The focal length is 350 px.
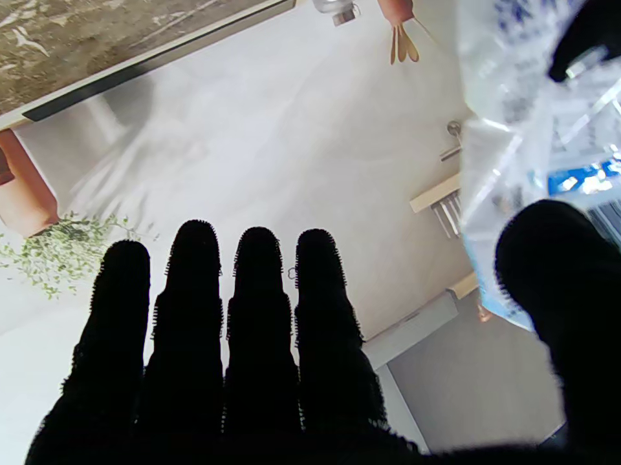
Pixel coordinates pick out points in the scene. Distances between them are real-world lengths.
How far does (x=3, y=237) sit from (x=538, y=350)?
1091 mm

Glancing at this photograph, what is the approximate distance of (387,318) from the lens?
0.73 meters

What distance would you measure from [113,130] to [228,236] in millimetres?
260

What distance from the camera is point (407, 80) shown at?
28.69 inches

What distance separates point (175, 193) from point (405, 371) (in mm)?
572

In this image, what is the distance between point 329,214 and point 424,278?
23.9 cm

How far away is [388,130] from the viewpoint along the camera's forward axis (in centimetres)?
71.7

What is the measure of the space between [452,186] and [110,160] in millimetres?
647

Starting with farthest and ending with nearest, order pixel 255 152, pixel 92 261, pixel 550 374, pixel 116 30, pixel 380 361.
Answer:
pixel 550 374 → pixel 380 361 → pixel 255 152 → pixel 92 261 → pixel 116 30

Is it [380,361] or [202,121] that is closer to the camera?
[202,121]

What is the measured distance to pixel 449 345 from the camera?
2.554ft

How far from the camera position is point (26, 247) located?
50.0cm

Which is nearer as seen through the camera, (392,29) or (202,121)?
(202,121)

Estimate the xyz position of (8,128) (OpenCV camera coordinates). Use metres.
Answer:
(-0.448, -0.155, 0.468)

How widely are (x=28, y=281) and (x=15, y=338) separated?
0.10m

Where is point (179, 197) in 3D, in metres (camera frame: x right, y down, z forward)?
(-0.228, -0.060, 0.591)

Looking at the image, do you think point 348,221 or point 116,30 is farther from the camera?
point 348,221

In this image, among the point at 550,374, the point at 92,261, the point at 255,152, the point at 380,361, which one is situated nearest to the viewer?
the point at 92,261

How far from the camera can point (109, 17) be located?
0.33m

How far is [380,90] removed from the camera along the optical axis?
2.331ft

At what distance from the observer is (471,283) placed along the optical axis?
78.5 centimetres

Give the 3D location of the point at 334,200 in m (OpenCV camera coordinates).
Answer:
(0.043, -0.061, 0.688)

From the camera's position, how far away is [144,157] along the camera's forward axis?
1.838 ft
